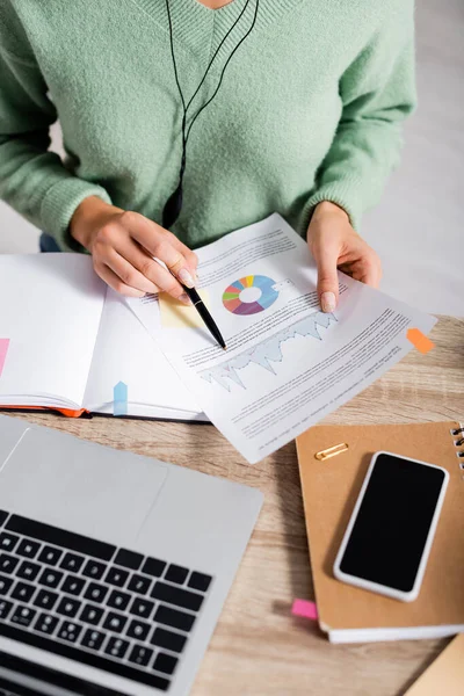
The smartphone near (392, 527) lies at roughly 79.1 cm from the camera.
In camera coordinates, point (391, 312) has a depth of 93.4 cm.
The depth of the printed document with charts near (275, 336) is 92.4 cm.
The distance separating the smartphone near (392, 527) and the keyboard key near (60, 537) is roughly 27.4 cm.
Along the camera's viewing axis, the keyboard key near (60, 537) is 79.4 cm out.
Straight-line distance, the printed document with charts near (275, 336) to the yellow sticky note near (181, 312): 10.0 cm.
